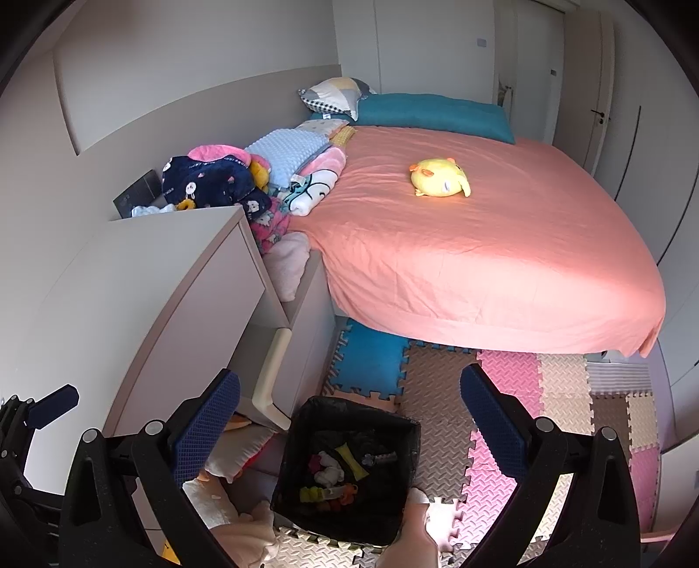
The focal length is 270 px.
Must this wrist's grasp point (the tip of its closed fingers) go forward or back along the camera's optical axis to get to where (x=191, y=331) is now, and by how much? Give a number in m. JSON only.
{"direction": "forward", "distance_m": 0.177}

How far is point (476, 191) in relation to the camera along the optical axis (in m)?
0.880

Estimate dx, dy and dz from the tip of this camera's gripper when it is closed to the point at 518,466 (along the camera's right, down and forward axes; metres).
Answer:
(0.048, 0.013, -0.076)

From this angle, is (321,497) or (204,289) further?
(321,497)

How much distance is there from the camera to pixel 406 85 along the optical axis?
2.036 meters

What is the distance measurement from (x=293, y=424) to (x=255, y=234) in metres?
0.520

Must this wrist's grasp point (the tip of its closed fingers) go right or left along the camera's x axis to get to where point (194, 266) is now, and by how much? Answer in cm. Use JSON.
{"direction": "left", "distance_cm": 19.7}

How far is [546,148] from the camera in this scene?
53.26 inches

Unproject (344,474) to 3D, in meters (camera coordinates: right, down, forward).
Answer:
(-0.013, 0.560, 0.702)

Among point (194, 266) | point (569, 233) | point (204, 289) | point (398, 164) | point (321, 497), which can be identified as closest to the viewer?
point (194, 266)

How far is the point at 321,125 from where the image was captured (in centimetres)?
129.1

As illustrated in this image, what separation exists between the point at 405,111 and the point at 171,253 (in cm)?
169.3

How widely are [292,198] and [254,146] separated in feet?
1.117

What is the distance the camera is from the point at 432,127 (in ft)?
4.739

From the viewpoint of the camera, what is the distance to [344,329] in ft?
3.631

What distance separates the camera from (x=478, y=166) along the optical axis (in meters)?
1.046

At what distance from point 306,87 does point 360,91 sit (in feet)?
1.240

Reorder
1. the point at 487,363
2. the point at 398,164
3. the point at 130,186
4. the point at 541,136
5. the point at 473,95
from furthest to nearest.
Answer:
the point at 541,136 > the point at 473,95 > the point at 398,164 > the point at 487,363 > the point at 130,186

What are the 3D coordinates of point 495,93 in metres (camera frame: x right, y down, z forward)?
(1.490, -2.046, 1.852)

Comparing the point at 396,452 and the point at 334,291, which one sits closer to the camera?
the point at 396,452

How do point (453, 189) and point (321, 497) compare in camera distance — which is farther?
point (453, 189)

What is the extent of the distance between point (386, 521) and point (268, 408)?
42.0cm

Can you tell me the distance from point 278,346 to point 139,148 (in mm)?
711

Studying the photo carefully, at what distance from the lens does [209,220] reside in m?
0.363

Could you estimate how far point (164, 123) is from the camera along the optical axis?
56.9 centimetres

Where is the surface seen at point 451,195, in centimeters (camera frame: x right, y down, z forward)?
(35.4, -34.5, 84.1)

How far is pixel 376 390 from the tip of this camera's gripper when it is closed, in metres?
0.866
